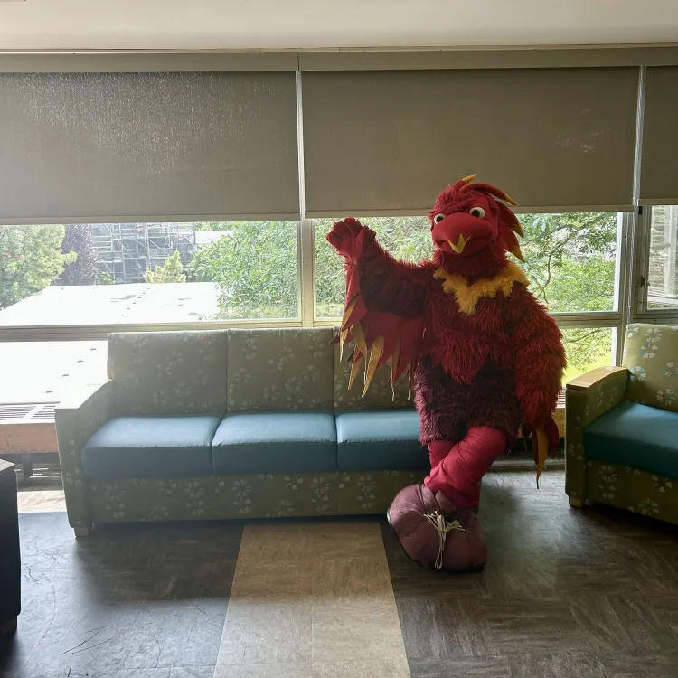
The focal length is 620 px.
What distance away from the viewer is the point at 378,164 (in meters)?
3.34

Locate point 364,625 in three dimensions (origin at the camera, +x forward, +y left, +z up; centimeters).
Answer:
(216, -9, -100)

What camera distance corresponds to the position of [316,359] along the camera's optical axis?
323 cm

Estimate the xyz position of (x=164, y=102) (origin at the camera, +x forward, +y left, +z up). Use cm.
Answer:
(327, 93, 126)

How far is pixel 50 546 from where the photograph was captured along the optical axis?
2719mm

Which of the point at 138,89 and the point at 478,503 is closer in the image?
the point at 478,503

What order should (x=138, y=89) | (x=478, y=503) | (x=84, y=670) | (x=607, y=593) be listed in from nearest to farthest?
1. (x=84, y=670)
2. (x=607, y=593)
3. (x=478, y=503)
4. (x=138, y=89)

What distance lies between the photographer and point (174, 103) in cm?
327

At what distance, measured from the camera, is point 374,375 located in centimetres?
324

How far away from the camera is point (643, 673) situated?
1.92m

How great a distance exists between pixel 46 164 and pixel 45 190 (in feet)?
0.45

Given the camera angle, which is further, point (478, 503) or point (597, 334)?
point (597, 334)

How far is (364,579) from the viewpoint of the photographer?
7.96ft

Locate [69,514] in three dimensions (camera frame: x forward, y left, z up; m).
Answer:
(2.78, 1.22, -0.79)

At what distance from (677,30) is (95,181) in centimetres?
308

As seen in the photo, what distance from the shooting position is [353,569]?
8.16 ft

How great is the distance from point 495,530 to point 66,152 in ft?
9.53

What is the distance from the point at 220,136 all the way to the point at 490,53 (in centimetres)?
150

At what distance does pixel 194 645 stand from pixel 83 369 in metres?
2.08

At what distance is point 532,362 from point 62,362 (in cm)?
270

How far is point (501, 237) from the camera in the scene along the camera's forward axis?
98.2 inches

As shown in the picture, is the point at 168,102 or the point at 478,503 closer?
the point at 478,503

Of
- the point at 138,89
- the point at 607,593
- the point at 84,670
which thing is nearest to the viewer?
the point at 84,670
